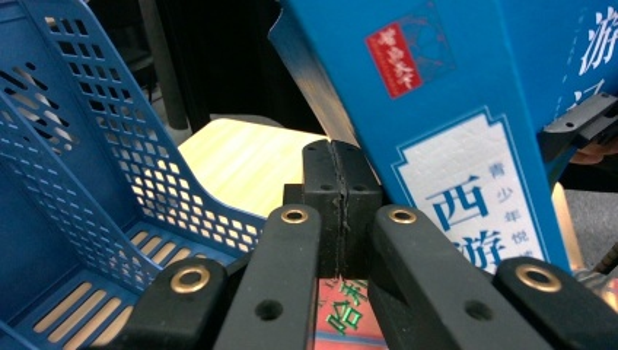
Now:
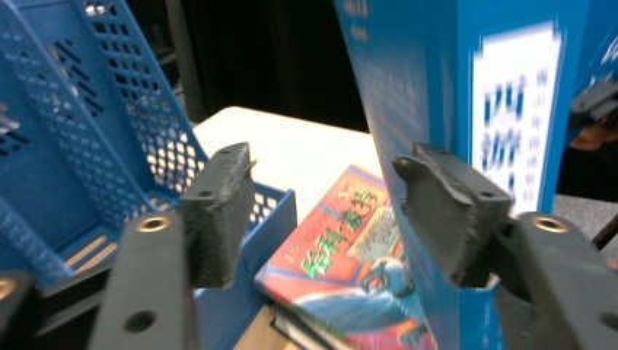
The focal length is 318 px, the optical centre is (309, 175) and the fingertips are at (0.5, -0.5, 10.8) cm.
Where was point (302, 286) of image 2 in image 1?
[332, 347]
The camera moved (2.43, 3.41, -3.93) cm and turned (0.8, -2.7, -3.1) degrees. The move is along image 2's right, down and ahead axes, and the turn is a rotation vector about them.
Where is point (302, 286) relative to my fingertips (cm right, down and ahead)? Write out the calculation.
Match in image 1: (332, 347)
Lens distortion: small
Without the rotation = (332, 347) rotated by (-0.8, 2.7, 3.1) degrees = (338, 355)
Shift in y = 355 − 286 = 69 px
Pixels from centre = 355 − 175 = 180 px
Depth = (focal length × move down − pixels from centre × move ahead) / shift = (318 × 3.41 − 180 × (-3.93)) / 69 = (1084.38 − (-707.4)) / 69 = 1791.78 / 69 = 26.0 cm
Right of the camera = (x − centre x) × depth / focal length = (302 − 309) × 26.0 / 318 = -0.6 cm
Down from the camera = (y − centre y) × depth / focal length = (286 − 175) × 26.0 / 318 = 9.1 cm
From the fingertips = (right, down, depth) − fingertips = (-0.6, 9.1, 26.0) − (0.5, -0.5, 10.8) = (-1.1, 9.6, 15.2) cm
Is that point where the fingertips would close? no
